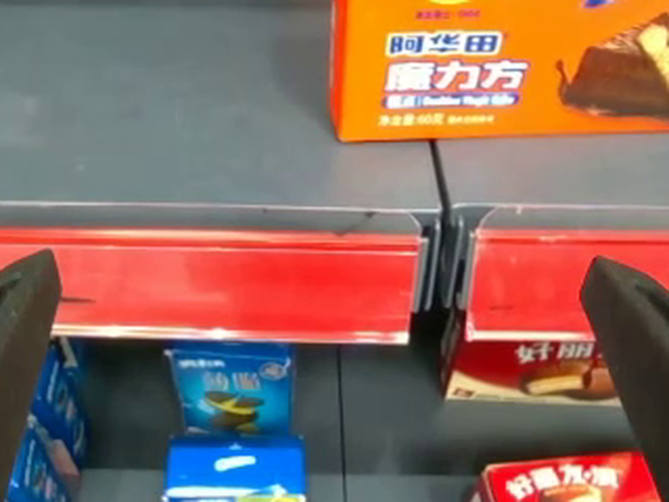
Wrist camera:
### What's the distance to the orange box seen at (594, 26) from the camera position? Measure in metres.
About 0.237m

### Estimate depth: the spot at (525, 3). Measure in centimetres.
About 22.9cm

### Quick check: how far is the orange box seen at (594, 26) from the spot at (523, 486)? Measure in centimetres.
About 35.7cm

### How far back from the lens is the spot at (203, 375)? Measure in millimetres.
About 549mm

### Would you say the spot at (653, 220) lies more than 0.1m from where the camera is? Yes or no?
Yes

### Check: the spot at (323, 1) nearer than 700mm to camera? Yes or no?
Yes

